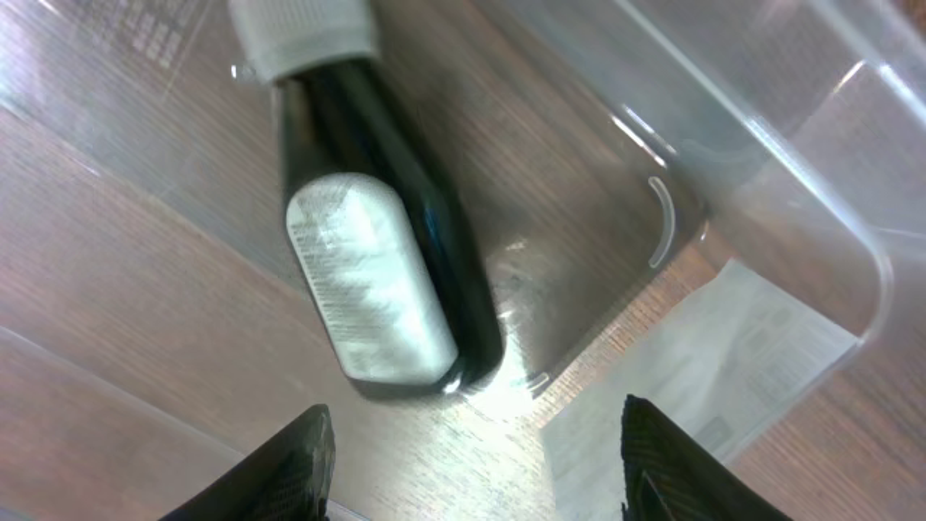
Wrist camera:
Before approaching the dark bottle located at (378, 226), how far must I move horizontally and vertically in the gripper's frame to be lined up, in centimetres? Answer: 2.0 cm left and 2.9 cm up
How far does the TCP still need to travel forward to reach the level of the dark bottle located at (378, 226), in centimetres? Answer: 4.0 cm
